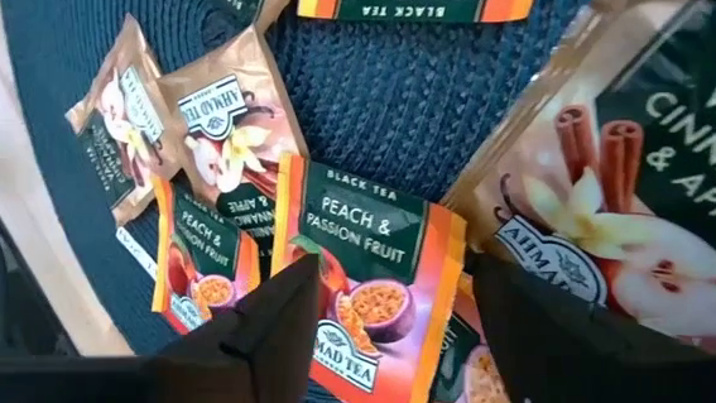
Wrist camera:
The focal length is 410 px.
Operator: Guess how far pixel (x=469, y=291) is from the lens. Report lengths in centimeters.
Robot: Somewhere near 11 cm.
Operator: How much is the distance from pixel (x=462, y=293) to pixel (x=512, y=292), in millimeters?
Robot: 26 mm or so.
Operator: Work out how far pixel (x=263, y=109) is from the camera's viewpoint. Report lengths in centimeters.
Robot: About 13 cm.
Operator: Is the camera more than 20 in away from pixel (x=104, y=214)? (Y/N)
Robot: N
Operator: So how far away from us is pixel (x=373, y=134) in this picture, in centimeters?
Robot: Pixel (x=373, y=134) sits about 12 cm away.
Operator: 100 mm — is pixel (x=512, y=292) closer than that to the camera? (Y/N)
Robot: Y
